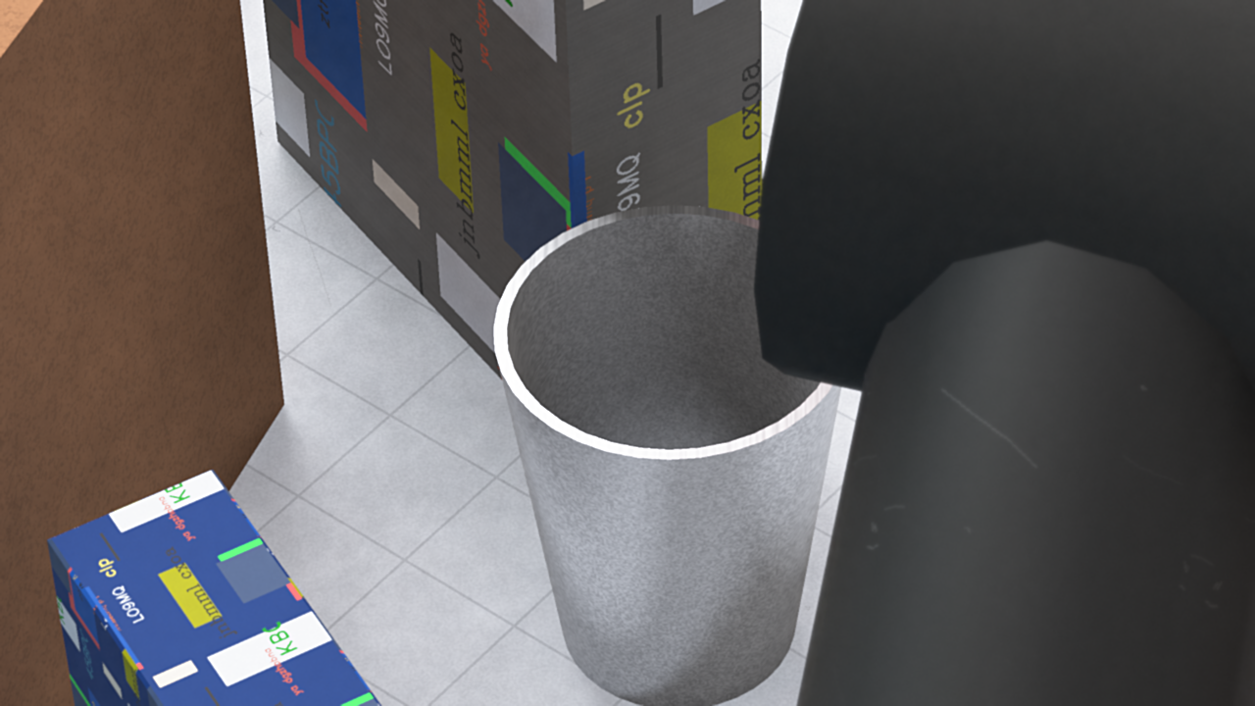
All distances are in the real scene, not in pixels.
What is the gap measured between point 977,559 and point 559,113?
1.874ft

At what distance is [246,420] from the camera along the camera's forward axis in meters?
1.248

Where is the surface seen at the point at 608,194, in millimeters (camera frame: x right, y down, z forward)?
(-5, -40, 1186)

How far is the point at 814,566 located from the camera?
1226 millimetres

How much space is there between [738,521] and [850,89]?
514 mm

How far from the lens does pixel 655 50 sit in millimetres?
1163

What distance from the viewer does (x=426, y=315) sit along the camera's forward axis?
1.295m

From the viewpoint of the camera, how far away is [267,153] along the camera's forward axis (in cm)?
134.3

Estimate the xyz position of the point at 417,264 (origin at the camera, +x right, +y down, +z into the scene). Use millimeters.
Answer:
(-58, -25, 1292)

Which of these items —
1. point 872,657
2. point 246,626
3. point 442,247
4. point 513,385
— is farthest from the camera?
point 442,247

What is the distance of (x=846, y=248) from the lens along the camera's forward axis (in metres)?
0.629

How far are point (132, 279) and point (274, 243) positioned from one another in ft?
0.554

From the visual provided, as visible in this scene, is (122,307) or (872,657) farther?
(122,307)

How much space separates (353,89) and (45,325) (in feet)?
0.633

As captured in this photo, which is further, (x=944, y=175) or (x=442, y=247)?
(x=442, y=247)

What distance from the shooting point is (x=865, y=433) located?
2.059ft

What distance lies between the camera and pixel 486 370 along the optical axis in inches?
50.37
